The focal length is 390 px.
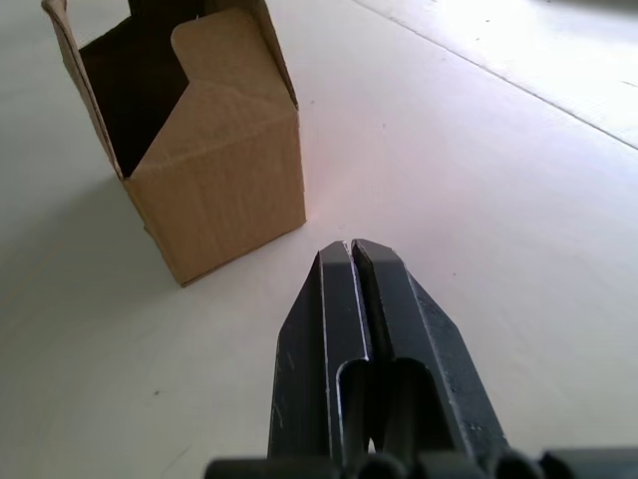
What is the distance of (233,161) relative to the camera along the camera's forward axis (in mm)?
137

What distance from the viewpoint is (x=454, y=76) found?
256 millimetres

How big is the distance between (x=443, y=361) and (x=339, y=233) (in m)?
0.12

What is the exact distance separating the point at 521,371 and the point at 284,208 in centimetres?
10.8

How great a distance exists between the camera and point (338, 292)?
71 millimetres

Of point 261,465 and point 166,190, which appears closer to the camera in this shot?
point 261,465

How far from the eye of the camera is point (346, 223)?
0.591 ft

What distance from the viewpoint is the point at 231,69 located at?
13.5 cm

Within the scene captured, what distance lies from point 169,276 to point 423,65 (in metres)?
0.22

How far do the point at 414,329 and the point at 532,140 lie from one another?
19.0 centimetres

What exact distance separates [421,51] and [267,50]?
0.592 ft

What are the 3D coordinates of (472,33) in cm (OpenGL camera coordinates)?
(11.5, 15.7, -29.4)

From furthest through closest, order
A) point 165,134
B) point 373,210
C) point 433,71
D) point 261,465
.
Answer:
point 433,71 > point 373,210 > point 165,134 > point 261,465

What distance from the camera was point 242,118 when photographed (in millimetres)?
133

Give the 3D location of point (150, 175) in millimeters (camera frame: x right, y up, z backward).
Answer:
(-54, 20, -122)

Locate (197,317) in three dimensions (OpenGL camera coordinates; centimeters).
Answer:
(-4.8, -3.1, -15.0)

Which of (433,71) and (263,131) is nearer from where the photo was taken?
(263,131)

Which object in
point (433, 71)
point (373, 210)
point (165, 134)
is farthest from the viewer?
point (433, 71)

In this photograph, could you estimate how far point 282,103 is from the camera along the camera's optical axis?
0.14 m

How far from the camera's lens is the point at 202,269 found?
163mm

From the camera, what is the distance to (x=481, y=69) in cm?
26.0

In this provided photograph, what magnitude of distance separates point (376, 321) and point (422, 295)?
0.037ft

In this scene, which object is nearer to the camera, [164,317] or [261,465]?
[261,465]
